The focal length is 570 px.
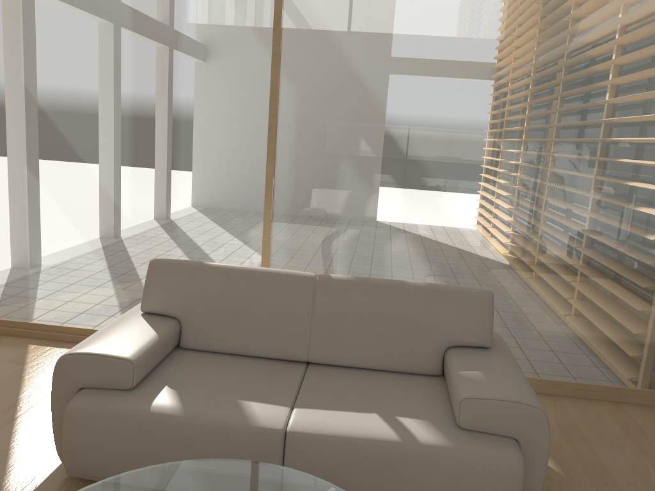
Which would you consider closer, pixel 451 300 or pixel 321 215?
pixel 451 300

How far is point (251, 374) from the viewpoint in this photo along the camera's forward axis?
2.63 metres

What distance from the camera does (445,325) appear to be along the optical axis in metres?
2.75

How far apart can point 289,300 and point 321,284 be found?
0.18 metres

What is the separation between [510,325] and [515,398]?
1438mm

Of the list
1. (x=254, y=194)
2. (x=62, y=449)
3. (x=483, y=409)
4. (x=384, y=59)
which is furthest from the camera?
(x=254, y=194)

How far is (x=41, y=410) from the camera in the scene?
3016 millimetres

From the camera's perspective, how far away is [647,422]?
133 inches

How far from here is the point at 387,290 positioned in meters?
2.82

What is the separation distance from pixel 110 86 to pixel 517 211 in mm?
2681

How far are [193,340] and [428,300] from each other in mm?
1188

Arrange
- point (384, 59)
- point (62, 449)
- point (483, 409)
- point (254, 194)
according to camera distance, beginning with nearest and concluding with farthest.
point (483, 409), point (62, 449), point (384, 59), point (254, 194)

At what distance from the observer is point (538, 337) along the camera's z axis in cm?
361

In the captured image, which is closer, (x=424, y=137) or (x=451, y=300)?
(x=451, y=300)

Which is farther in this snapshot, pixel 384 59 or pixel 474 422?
pixel 384 59

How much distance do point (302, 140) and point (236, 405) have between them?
179 centimetres

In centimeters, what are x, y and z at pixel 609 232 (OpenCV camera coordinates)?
(172, -8, 345)

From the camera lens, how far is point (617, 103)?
331 cm

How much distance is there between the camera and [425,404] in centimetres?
246

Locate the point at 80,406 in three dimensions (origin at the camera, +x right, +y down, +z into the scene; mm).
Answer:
(-1002, 652, 2298)

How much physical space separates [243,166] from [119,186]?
84cm

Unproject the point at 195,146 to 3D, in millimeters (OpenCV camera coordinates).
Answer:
(-847, -638, 3638)

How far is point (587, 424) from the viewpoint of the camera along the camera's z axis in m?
3.30
